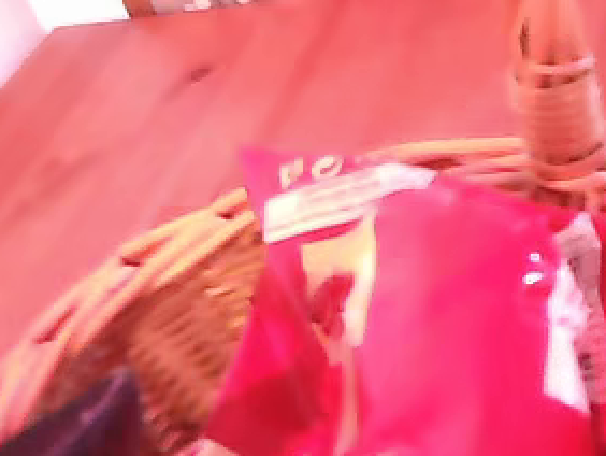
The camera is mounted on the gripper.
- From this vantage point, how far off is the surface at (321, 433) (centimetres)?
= 15.9
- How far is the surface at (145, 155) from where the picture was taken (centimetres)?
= 48.4
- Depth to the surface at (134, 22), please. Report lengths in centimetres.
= 59.2
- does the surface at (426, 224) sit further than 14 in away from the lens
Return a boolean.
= false
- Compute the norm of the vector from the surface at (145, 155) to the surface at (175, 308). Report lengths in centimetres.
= 26.2
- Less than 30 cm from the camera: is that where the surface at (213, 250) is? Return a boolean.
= true
